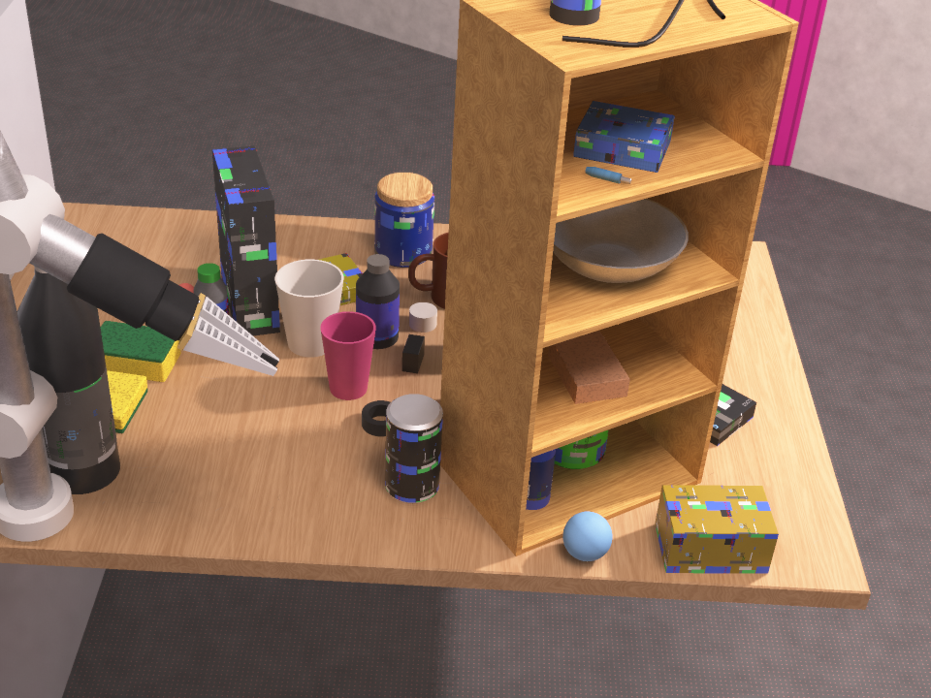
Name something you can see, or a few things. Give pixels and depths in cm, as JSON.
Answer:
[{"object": "box", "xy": [715, 529], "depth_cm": 145.8}]

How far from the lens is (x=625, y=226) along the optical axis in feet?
4.860

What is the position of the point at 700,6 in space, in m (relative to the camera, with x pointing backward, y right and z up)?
(-1.280, 0.231, 0.337)

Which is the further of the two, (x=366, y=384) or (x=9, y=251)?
(x=366, y=384)

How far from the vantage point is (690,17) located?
4.117ft

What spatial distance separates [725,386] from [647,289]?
0.374 m

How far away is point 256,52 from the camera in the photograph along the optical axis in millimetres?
4458

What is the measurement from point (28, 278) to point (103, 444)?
0.484 metres

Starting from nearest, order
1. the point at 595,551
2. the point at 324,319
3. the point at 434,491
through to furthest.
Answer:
the point at 595,551 → the point at 434,491 → the point at 324,319

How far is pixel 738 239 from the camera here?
4.640ft

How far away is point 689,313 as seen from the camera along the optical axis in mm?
1530

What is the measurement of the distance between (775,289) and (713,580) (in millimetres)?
635

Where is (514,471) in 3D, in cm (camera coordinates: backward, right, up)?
(-144.2, 5.4, -13.6)

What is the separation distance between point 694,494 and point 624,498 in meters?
0.104

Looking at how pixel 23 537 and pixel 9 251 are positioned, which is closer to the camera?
pixel 9 251

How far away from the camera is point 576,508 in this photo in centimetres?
155.8

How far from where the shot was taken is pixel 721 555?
147.5cm

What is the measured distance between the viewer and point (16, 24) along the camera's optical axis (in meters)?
1.863
